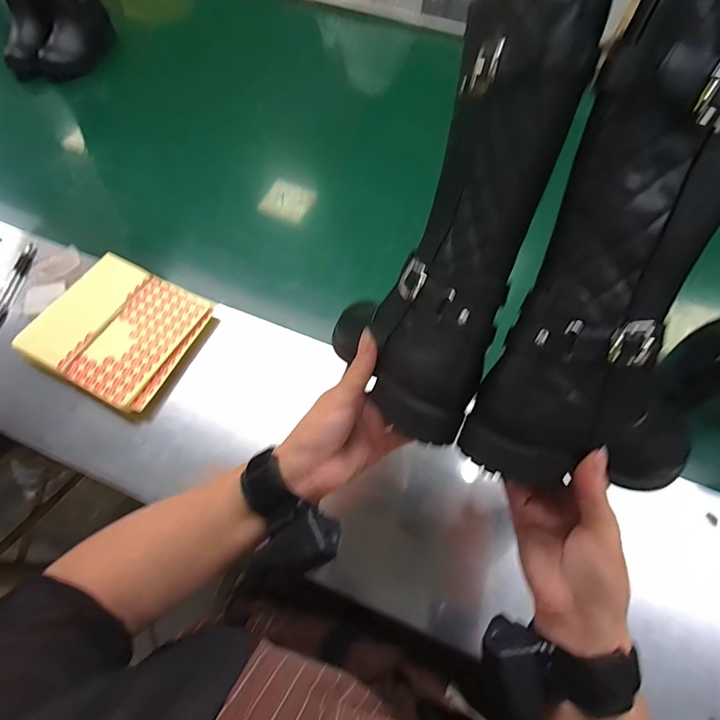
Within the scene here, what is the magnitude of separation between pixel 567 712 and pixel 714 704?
22.2 cm

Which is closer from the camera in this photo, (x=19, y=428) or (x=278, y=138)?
(x=19, y=428)

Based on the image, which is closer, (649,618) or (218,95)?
(649,618)

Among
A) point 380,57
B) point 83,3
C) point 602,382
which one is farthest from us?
point 380,57

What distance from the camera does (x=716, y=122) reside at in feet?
0.687

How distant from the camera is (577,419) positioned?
26.9 cm

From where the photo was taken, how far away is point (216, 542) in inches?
12.88

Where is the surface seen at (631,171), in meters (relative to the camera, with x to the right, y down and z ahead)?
(0.143, -0.100, 0.219)

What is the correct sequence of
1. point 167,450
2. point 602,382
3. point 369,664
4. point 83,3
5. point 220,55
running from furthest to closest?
point 220,55 > point 83,3 > point 167,450 > point 369,664 > point 602,382

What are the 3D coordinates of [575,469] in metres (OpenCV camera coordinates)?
(0.141, 0.072, 0.277)

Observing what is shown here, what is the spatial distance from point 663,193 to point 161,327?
1.622ft

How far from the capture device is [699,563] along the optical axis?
1.450 feet

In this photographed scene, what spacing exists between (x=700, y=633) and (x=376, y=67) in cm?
145.2

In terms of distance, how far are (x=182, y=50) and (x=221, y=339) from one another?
882 millimetres

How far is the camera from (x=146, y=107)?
1.009 metres

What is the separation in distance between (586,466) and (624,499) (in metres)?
0.262

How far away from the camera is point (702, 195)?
0.233m

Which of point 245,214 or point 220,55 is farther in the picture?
point 245,214

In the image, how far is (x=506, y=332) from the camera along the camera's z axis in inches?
10.81

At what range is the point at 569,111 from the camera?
220 mm

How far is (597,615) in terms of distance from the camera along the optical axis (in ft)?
0.902

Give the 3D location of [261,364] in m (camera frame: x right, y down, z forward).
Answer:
(-0.139, 0.006, 0.579)

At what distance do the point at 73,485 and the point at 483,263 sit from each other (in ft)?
3.500
